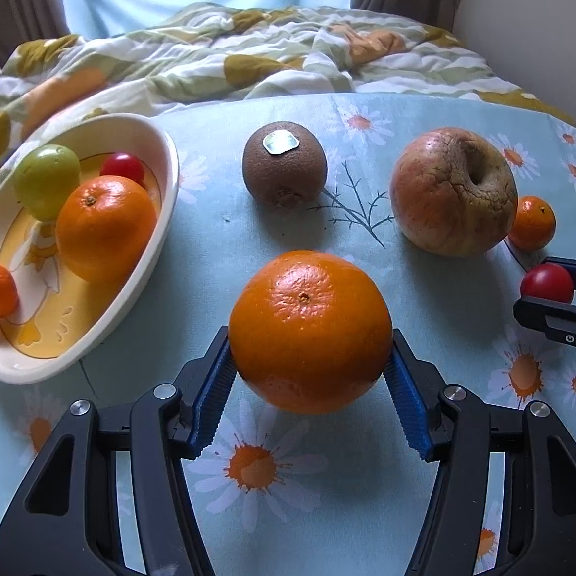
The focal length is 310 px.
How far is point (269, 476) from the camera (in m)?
0.111
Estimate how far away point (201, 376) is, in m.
0.082
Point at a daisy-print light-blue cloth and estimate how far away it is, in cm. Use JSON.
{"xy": [303, 505], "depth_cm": 10.4}
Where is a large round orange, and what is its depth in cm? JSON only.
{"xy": [309, 328], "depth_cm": 8.4}
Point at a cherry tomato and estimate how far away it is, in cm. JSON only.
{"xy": [551, 281], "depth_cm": 12.7}
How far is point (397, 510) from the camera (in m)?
0.102
